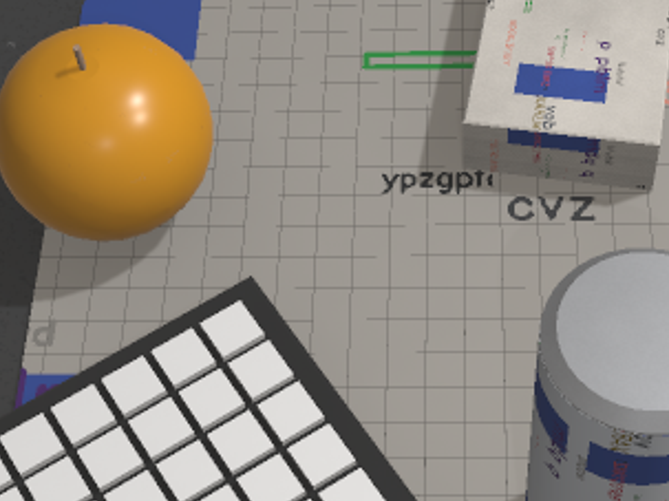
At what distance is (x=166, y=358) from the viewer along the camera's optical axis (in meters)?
0.516

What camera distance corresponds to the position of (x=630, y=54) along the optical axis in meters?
0.560

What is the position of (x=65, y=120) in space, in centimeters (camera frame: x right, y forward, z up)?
(-8.9, 51.1, 4.3)

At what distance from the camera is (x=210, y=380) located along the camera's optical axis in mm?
510

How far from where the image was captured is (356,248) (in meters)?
0.556

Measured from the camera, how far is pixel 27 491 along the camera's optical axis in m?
0.496

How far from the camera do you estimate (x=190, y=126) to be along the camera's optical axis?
52.7 centimetres

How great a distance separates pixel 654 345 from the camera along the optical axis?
1.223ft

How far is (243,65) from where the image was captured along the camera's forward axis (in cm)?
60.7

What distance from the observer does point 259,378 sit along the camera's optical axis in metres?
0.509
